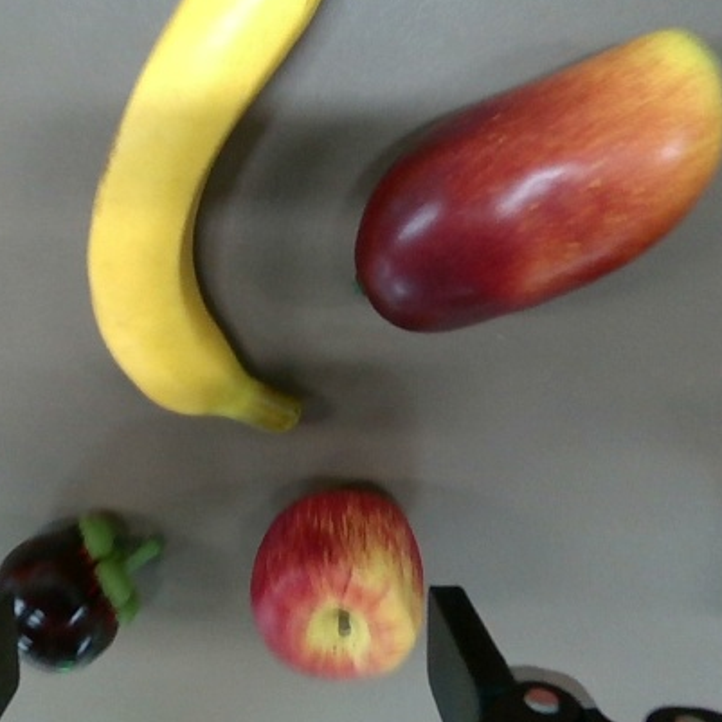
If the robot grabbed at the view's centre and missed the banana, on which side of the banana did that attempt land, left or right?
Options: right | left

right

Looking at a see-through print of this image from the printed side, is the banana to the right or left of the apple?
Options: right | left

left

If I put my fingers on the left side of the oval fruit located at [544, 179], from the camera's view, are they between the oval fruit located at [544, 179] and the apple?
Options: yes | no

yes

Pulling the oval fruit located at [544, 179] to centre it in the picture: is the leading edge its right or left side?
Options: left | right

left

